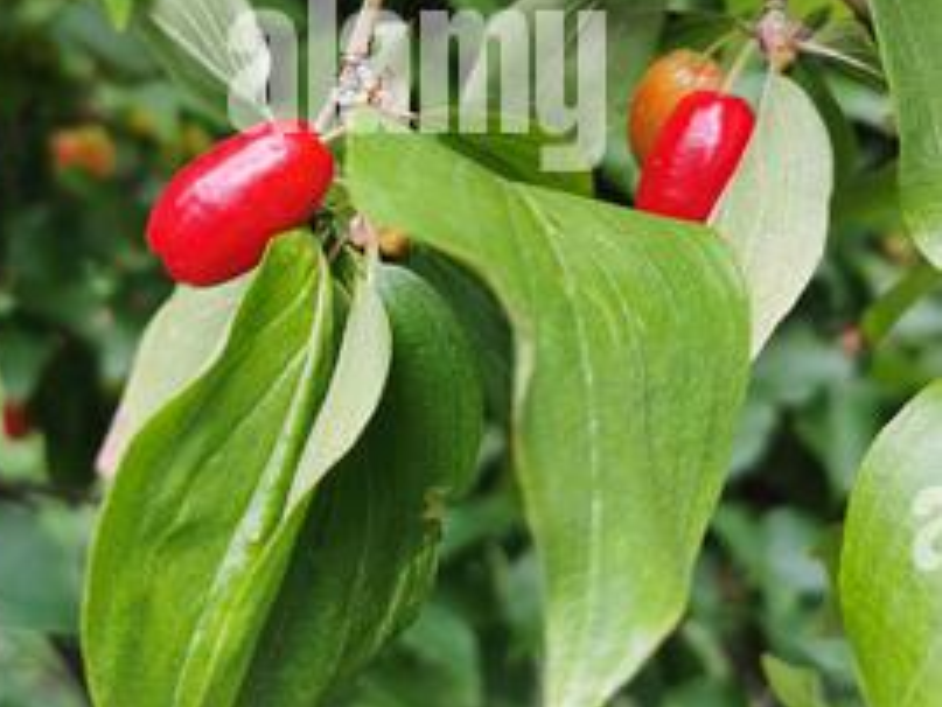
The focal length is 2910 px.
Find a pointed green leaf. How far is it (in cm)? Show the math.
Pixel: (593, 390)
Edges: (523, 187), (663, 635)
Size in pixels = √((663 - 523)² + (635 - 187)²) = 469 px
Actual size ≈ 3.7 cm
Depth = focal length × actual size / size in pixels = 2910 × 3.7 / 469 = 23.0 cm
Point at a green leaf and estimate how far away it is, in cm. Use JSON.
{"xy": [204, 544], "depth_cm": 24.0}
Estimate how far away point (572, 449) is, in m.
0.221
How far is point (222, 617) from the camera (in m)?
0.239
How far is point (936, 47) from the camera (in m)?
0.259
